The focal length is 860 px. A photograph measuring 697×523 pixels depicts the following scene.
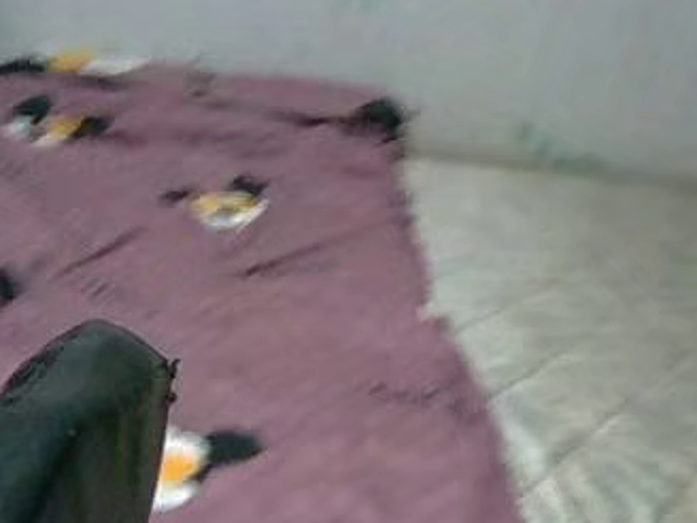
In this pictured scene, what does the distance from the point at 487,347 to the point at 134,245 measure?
39.3cm

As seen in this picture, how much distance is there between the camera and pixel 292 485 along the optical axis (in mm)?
648

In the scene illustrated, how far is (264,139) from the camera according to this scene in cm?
124.4

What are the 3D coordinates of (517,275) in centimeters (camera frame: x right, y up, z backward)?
(21.1, -1.8, -108.4)

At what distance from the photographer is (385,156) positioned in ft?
4.165

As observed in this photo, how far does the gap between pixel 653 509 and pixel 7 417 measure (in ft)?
2.362

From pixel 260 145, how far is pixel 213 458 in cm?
64.3

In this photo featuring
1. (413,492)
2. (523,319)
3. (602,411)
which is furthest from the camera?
(523,319)

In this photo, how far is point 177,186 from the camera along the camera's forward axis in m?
1.092

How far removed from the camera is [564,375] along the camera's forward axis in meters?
0.883

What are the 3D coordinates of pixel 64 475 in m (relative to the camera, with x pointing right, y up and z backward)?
(-0.022, -0.017, -0.069)

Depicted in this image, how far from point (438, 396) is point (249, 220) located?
14.60 inches

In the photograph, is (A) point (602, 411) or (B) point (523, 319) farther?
(B) point (523, 319)

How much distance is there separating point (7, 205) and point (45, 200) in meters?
0.040

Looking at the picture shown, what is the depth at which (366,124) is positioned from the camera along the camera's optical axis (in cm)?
130.1

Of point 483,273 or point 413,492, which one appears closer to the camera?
point 413,492

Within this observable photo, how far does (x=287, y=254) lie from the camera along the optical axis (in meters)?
0.978

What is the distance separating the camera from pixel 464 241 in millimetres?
1158

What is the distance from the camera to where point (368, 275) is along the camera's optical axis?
95.4 centimetres

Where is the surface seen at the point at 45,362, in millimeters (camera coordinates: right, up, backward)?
(-29, -10, -85)

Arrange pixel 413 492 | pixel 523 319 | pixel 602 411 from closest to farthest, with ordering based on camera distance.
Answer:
pixel 413 492
pixel 602 411
pixel 523 319

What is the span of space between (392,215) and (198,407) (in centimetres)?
45.6
